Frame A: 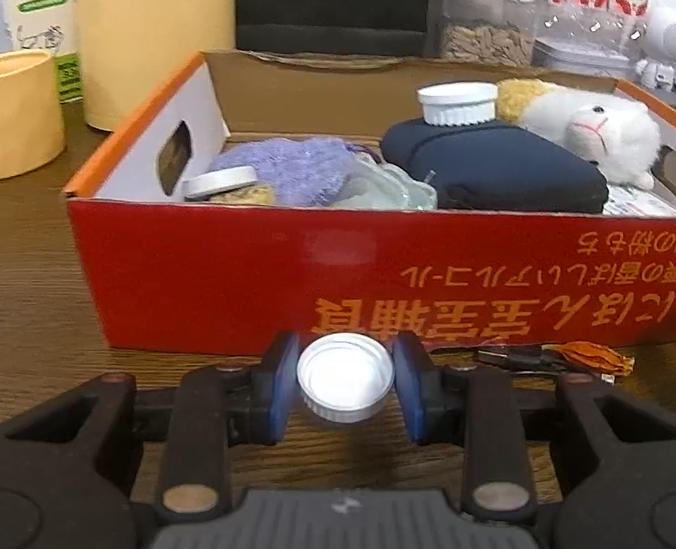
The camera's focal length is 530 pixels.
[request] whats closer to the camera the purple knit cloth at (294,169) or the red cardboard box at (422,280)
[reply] the red cardboard box
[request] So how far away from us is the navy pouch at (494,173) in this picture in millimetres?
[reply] 191 mm
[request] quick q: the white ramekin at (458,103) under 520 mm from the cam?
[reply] yes
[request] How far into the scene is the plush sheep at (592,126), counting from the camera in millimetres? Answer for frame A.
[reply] 229 mm
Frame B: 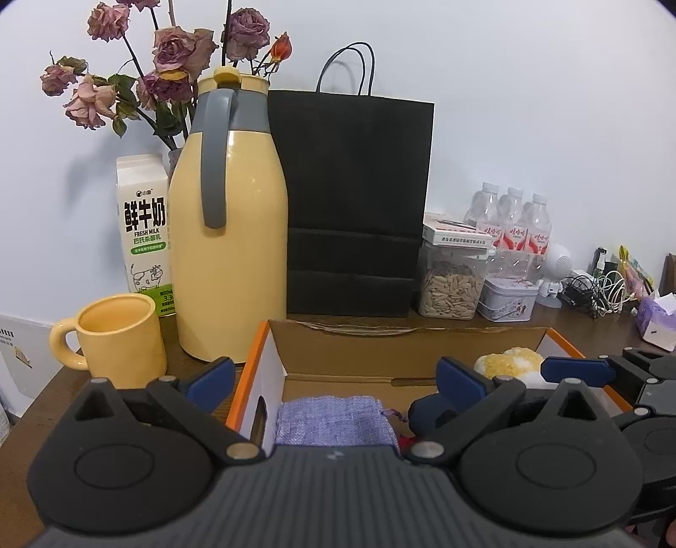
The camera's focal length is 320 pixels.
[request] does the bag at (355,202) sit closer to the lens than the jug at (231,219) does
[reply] no
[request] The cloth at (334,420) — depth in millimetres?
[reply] 239 mm
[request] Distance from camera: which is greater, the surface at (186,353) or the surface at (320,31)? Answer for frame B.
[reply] the surface at (320,31)
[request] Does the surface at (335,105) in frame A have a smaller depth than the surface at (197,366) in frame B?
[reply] no
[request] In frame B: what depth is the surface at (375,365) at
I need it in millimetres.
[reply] 321 mm
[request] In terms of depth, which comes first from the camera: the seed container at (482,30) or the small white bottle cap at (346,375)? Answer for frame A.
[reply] the small white bottle cap
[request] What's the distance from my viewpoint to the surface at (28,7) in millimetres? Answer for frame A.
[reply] 394 mm
